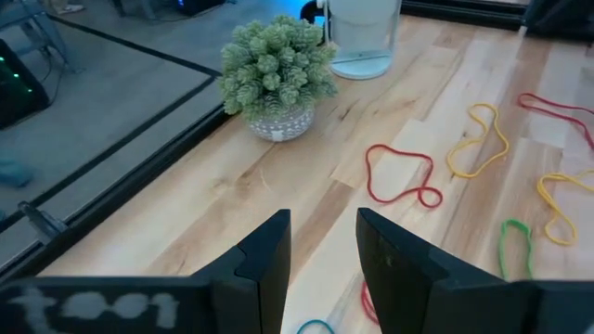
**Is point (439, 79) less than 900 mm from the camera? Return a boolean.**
True

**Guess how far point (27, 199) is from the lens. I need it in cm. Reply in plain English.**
Seen from the camera, point (27, 199) lies at a depth of 153.0 cm.

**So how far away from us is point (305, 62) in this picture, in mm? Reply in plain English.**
The range from the camera to point (305, 62) is 329 mm.

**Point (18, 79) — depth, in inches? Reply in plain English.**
Looking through the camera, point (18, 79) is about 76.2 in away.

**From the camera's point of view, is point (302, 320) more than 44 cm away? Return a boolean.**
False

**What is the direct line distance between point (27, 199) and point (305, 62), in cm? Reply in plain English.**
The direct distance between point (27, 199) and point (305, 62) works out to 186.6 cm.

